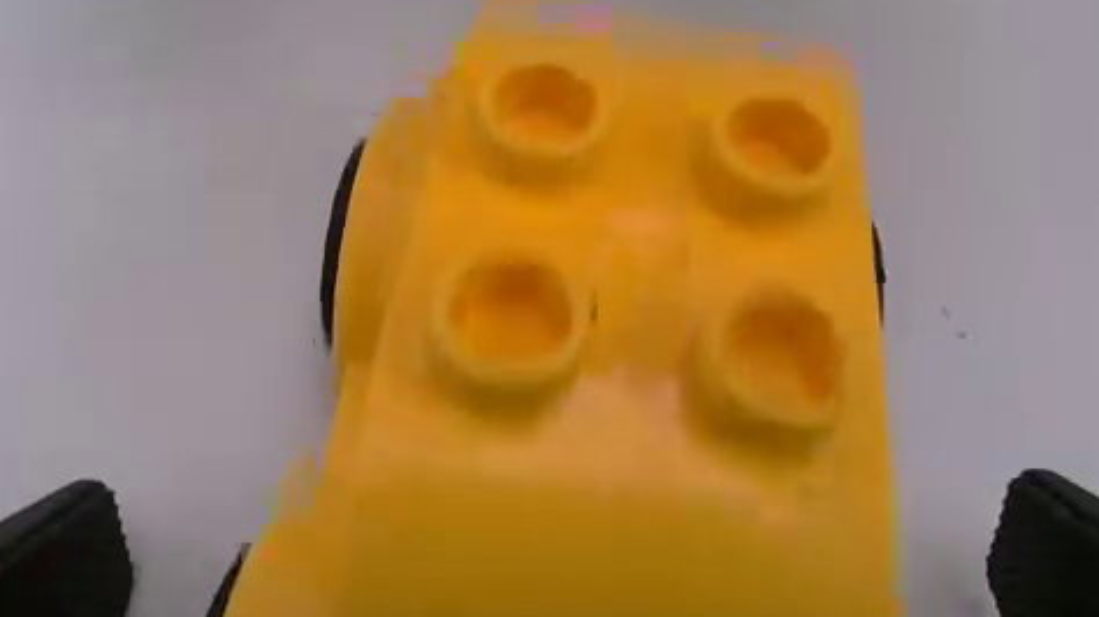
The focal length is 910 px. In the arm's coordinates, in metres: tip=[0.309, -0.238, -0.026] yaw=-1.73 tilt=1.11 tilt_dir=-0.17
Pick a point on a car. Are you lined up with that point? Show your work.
Car: pixel (631, 562)
Going straight down, the gripper lands at: (562, 527)
Gap right in the picture ~ 0.003 m
Gap up in the picture ~ -0.014 m
Picture right, in the arm's axes = (cos(yaw), sin(yaw)) = (cos(-1.73), sin(-1.73)) = (-0.159, -0.987)
Picture up, in the arm's axes = (-sin(yaw), cos(yaw)) = (0.987, -0.159)
Move = gap right * picture right + gap up * picture up = 0.003 * (-0.159, -0.987) + (-0.014) * (0.987, -0.159) = (-0.014, -0.001) m
Target = tip + move = (0.309, -0.238) + (-0.014, -0.001) = (0.295, -0.239) m
Length of the move = sqrt((-0.014)**2 + (-0.001)**2) = 0.014 m
Lined up (within 0.02 m)? 0.014 < 0.02, so yes
